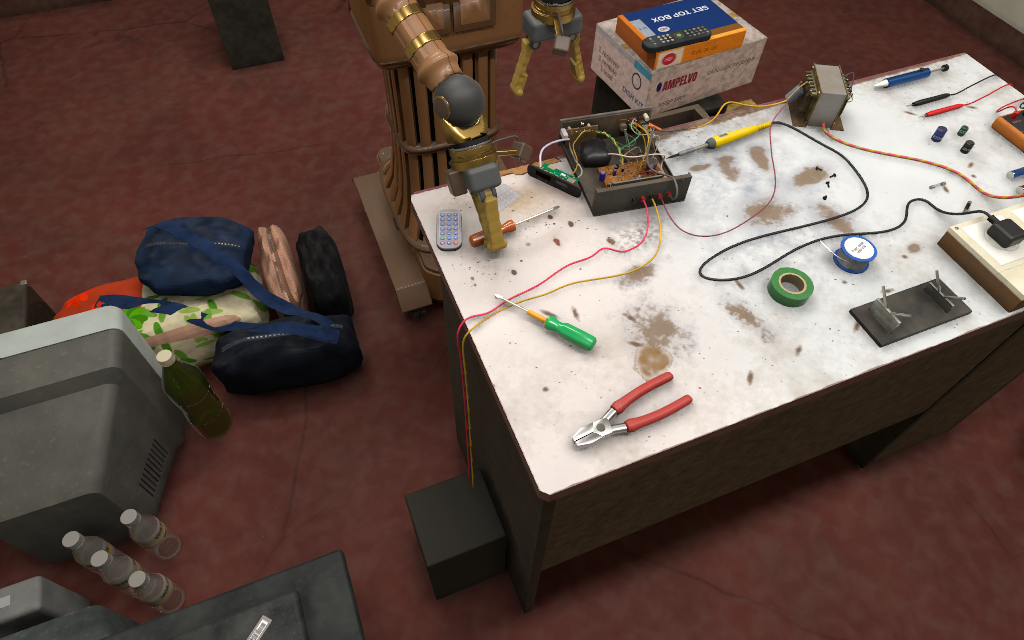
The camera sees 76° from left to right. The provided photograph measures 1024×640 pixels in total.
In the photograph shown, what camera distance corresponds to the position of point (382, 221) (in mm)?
1907

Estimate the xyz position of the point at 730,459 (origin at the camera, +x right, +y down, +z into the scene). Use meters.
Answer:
(0.361, 0.230, 1.081)

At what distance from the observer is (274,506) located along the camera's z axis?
1541 millimetres

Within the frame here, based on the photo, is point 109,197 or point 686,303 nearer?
point 686,303

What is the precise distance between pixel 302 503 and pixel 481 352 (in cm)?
86.9

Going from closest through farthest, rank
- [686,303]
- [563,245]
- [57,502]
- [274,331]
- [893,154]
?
[686,303] → [563,245] → [893,154] → [57,502] → [274,331]

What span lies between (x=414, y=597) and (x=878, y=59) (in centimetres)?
271.3

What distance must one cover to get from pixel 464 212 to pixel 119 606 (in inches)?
45.22

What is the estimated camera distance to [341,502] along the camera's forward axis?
1.550 metres

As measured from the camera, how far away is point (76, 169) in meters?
2.197

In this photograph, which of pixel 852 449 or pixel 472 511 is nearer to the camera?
pixel 472 511

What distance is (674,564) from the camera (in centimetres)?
148.4

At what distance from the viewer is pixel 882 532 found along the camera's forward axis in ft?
5.047

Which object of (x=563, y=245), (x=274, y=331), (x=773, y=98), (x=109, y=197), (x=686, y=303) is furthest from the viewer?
(x=773, y=98)

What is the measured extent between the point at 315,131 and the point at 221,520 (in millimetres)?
1405

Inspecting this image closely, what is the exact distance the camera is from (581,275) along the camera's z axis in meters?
1.000

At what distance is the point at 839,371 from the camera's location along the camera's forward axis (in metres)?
0.910

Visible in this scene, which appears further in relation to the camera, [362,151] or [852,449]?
[362,151]

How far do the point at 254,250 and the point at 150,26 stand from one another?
1.413 meters

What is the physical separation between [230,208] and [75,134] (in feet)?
2.360

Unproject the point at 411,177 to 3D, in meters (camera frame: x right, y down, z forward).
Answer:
(-0.256, -0.363, 1.668)

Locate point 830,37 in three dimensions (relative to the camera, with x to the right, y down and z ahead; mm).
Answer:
(1352, -1199, 2780)

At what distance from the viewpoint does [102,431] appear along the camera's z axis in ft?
4.310
